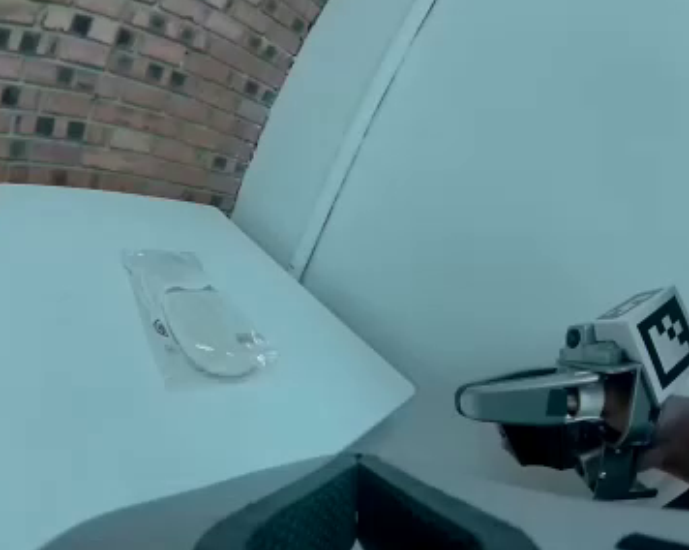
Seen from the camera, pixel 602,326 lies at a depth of 17.9 centimeters.
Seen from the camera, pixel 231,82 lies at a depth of 75.8 centimeters.
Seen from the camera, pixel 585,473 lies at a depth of 14.9 centimeters.
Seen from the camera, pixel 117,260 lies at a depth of 42.2 centimeters.
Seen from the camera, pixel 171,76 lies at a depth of 64.4 centimeters.
